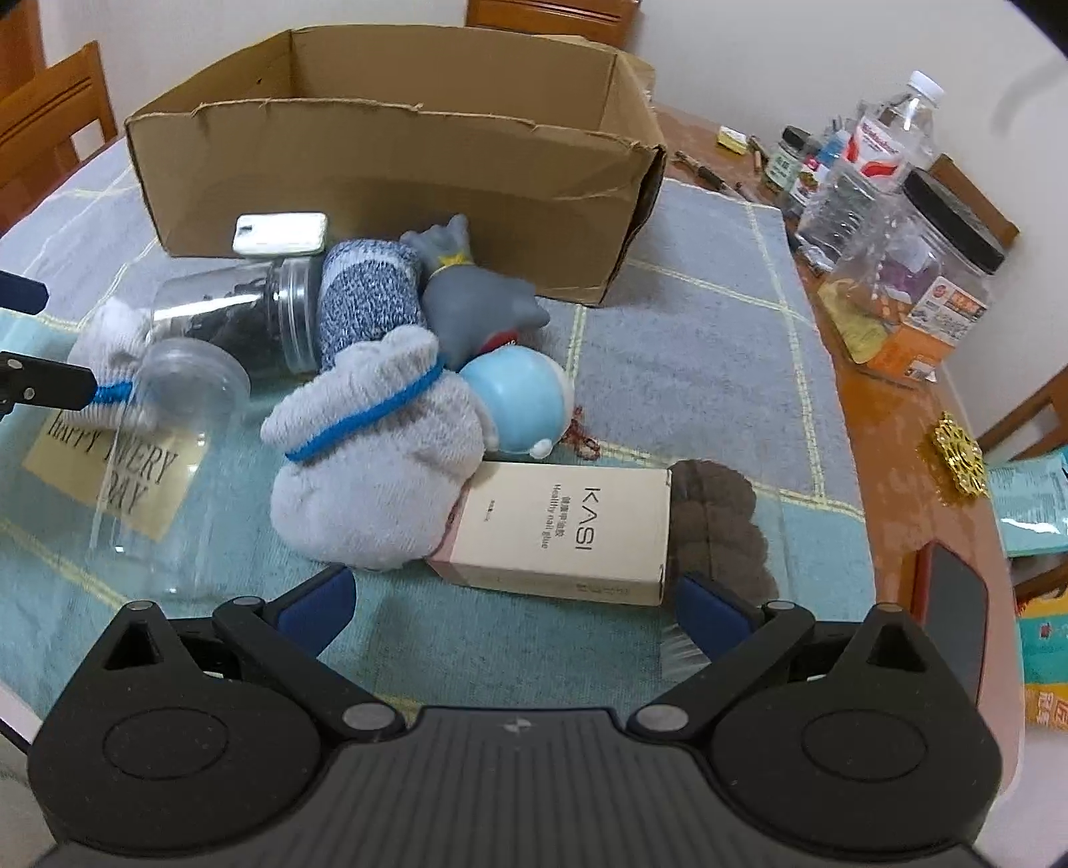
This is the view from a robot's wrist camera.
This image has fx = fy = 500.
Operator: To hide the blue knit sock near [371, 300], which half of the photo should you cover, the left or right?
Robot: left
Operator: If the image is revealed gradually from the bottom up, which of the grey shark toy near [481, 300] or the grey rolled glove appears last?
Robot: the grey shark toy
